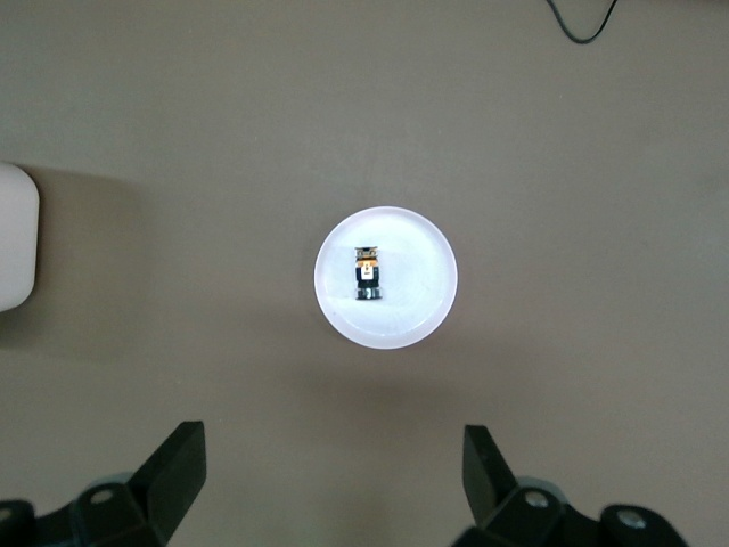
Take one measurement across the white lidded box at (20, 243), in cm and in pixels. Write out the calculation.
Physical span ~ 18.0 cm
Edges: (20, 169), (20, 304)
Span in the image = 304 - 169 = 135 px
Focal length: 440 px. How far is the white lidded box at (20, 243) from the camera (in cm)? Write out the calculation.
Distance = focal length * physical span / span in the image = 440 * 18.0 / 135 = 58.7 cm
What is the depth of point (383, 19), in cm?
56.3
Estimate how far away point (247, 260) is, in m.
0.59
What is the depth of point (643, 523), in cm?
9.3
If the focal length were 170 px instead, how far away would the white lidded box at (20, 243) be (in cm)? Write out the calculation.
Distance = focal length * physical span / span in the image = 170 * 18.0 / 135 = 22.7 cm
